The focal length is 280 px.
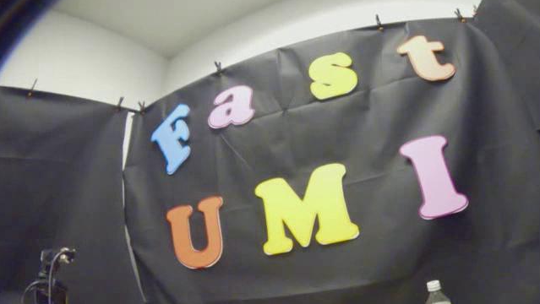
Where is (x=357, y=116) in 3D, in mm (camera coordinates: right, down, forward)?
(310, -152, 960)

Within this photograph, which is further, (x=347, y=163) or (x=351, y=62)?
(x=351, y=62)

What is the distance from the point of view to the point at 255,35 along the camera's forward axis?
1838 mm

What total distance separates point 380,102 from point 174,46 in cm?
221.5

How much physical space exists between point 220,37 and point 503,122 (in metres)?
2.07

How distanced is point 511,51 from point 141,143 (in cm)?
175.1

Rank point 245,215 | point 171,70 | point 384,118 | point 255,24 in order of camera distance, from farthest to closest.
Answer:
point 171,70 > point 255,24 > point 245,215 > point 384,118

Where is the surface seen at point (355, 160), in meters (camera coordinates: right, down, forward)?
(0.291, 0.029, 0.907)

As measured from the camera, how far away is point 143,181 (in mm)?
1272

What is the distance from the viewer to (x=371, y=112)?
941mm

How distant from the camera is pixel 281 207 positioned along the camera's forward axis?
955mm

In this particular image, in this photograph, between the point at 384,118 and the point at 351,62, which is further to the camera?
the point at 351,62

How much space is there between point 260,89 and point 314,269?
85.8cm

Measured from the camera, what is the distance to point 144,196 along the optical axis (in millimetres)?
1232

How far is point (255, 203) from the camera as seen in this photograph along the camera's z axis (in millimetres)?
1003

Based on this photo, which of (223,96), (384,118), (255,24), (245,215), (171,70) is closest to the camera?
(384,118)

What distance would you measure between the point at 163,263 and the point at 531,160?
1512 mm

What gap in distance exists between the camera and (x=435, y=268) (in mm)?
640

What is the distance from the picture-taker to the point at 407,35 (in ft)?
3.29

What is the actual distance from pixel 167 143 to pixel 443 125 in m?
1.20

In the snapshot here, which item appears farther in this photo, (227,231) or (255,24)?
(255,24)

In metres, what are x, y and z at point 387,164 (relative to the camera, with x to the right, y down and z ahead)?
(0.384, 0.039, 0.842)

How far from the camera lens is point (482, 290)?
53.4cm
